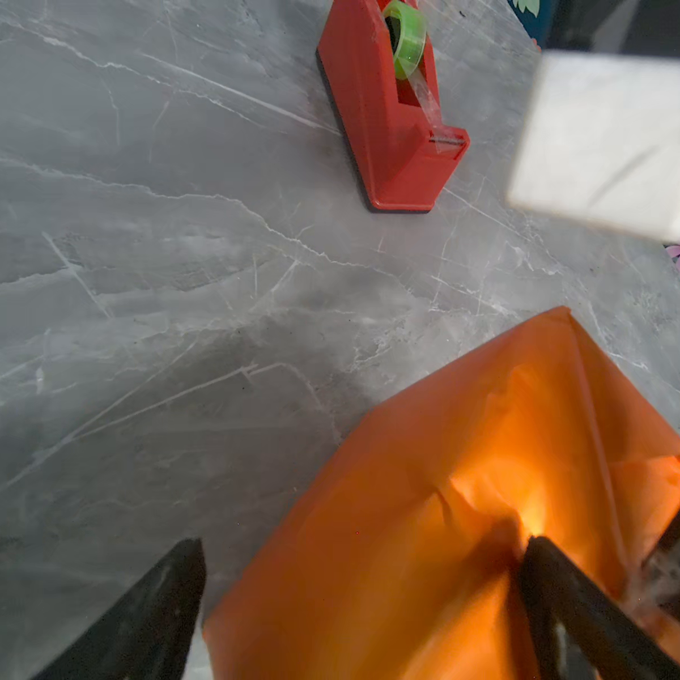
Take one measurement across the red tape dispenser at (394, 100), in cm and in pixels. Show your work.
True size ~ 7.3 cm
Edge pixels: (339, 120), (437, 85)
Size in the image = sqrt((437 - 339)**2 + (120 - 85)**2) = 104 px
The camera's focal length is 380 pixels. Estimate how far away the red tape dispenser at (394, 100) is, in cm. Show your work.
Depth = focal length * true size / size in the image = 380 * 7.3 / 104 = 26.7 cm
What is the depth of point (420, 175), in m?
0.25
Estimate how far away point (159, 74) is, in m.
0.24
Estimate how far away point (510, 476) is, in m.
0.09
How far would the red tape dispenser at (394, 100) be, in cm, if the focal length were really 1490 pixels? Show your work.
Depth = focal length * true size / size in the image = 1490 * 7.3 / 104 = 104.6 cm
